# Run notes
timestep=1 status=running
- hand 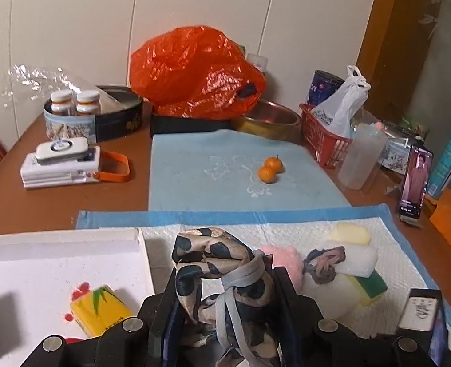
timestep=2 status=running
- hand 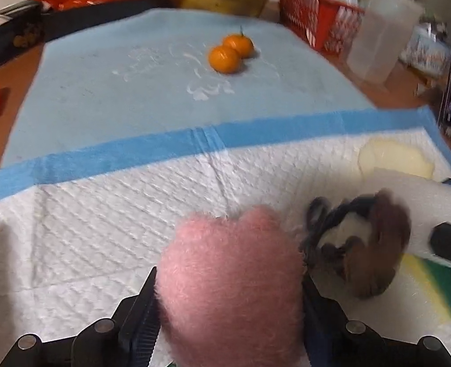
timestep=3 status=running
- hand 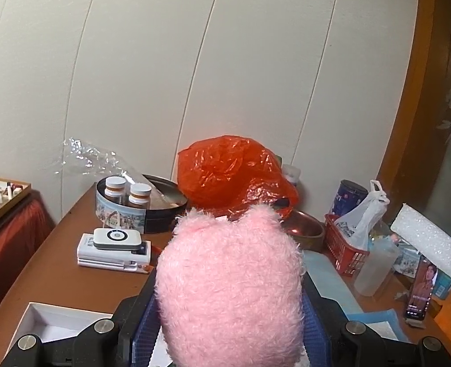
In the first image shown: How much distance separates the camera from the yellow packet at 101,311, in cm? 22.8 cm
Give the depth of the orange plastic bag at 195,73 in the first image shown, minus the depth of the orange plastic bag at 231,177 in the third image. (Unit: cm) -9.7 cm
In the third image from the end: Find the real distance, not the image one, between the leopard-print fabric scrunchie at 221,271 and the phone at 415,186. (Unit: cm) 60.2 cm
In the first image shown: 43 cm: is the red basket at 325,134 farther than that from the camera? yes
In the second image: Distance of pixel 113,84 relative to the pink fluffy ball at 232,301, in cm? 24.7 cm
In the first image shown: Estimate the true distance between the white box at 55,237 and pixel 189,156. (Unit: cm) 33.1 cm
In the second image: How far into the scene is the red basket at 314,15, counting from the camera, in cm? 34.5 cm
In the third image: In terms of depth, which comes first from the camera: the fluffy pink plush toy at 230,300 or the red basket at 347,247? the fluffy pink plush toy
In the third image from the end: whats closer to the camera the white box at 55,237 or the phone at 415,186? the white box
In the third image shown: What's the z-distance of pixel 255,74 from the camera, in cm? 82.3 cm
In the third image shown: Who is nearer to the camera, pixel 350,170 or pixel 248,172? pixel 248,172
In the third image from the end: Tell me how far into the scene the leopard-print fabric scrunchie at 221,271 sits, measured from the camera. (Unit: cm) 8.7 cm
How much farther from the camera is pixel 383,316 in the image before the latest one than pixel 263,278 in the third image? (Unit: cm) 4.1 cm
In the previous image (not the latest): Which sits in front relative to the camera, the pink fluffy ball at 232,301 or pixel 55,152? the pink fluffy ball at 232,301
